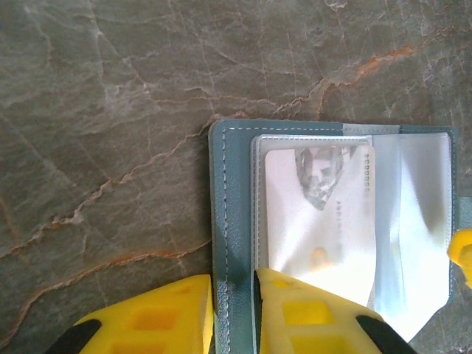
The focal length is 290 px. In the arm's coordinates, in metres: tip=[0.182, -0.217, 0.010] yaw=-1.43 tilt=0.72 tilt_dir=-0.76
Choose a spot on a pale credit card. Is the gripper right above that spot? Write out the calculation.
Pale credit card: at (320, 188)
Spot straight below the gripper: (236, 285)
Offset right in the picture ≈ 0.032 m
Offset up in the picture ≈ 0.030 m
Picture right, in the arm's axes = (cos(yaw), sin(yaw)) = (cos(-1.43), sin(-1.43)) = (0.140, -0.990)
Picture up, in the arm's axes = (-sin(yaw), cos(yaw)) = (0.990, 0.140)
Move = offset right · picture right + offset up · picture up = 0.032 · (0.140, -0.990) + 0.030 · (0.990, 0.140) = (0.034, -0.027) m
Goal = tip + move = (0.182, -0.217) + (0.034, -0.027) = (0.216, -0.244) m
Length of the move = √(0.034² + (-0.027)²) = 0.043 m
Lined up (within 0.02 m)? 0.043 ≥ 0.02, so no
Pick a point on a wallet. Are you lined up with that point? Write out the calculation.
Wallet: at (408, 186)
Spot straight below the gripper: (236, 285)
Offset right in the picture ≈ 0.098 m
Offset up in the picture ≈ 0.028 m
Picture right, in the arm's axes = (cos(yaw), sin(yaw)) = (cos(-1.43), sin(-1.43)) = (0.140, -0.990)
Picture up, in the arm's axes = (-sin(yaw), cos(yaw)) = (0.990, 0.140)
Move = offset right · picture right + offset up · picture up = 0.098 · (0.140, -0.990) + 0.028 · (0.990, 0.140) = (0.041, -0.093) m
Goal = tip + move = (0.182, -0.217) + (0.041, -0.093) = (0.223, -0.310) m
Length of the move = √(0.041² + (-0.093)²) = 0.102 m
Lined up (within 0.02 m)? 0.102 ≥ 0.02, so no
